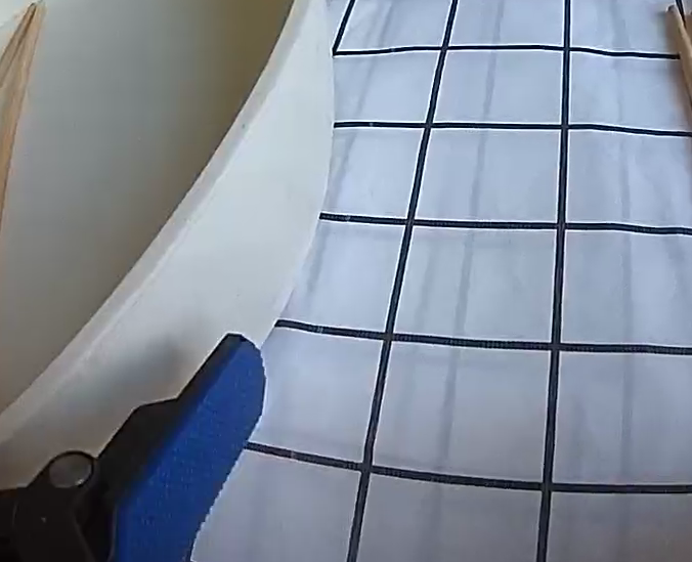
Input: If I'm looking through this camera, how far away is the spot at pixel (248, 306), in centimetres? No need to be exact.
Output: about 15 centimetres
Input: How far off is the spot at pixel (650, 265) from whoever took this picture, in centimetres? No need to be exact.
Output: about 16 centimetres
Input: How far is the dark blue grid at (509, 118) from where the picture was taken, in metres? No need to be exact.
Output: about 0.20 metres
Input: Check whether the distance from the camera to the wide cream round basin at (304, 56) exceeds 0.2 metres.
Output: no
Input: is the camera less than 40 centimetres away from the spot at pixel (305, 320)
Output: yes
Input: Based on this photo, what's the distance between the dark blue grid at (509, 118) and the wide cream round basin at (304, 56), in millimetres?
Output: about 92 millimetres
